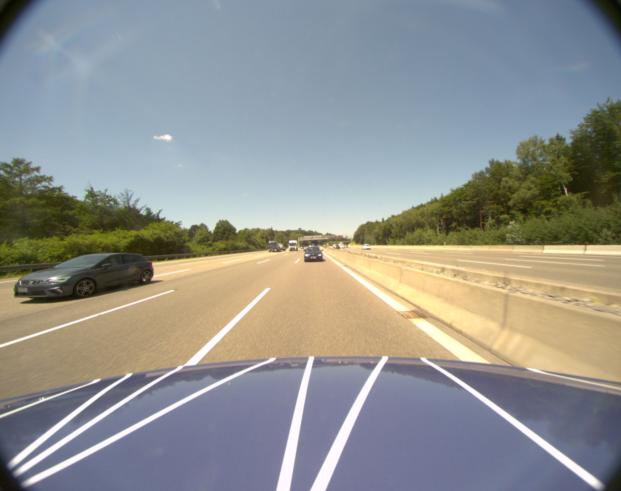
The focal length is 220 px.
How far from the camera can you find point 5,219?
34.5m

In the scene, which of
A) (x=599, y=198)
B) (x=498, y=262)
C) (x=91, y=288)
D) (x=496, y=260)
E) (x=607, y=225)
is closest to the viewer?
(x=91, y=288)

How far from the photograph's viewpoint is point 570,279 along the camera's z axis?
29.1 ft

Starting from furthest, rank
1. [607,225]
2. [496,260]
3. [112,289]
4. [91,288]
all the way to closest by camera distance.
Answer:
[607,225] > [496,260] > [112,289] > [91,288]

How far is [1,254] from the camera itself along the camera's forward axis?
1722 cm

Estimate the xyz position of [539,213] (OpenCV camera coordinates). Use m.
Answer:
(46.81, -7.01, 44.85)

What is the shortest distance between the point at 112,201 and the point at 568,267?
6551 cm

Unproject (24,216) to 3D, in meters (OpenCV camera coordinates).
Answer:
(-42.44, -4.64, 32.16)

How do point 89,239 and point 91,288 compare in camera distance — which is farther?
point 89,239

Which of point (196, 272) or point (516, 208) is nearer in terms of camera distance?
point (196, 272)

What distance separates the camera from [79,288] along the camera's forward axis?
279 inches

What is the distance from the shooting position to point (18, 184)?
96.8 feet

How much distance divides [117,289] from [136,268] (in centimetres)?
122

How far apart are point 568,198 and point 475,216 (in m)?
21.6

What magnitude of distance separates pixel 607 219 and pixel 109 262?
182 ft

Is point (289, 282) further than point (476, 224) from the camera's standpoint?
No

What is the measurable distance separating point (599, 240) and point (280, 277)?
1846 inches

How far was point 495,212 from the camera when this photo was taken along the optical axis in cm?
5964

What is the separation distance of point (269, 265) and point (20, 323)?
1435 cm

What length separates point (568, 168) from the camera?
142 ft

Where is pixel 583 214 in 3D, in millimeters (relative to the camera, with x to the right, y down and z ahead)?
(42277, -5180, 33970)

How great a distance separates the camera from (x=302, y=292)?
774 centimetres

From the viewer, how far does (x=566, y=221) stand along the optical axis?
3518 cm
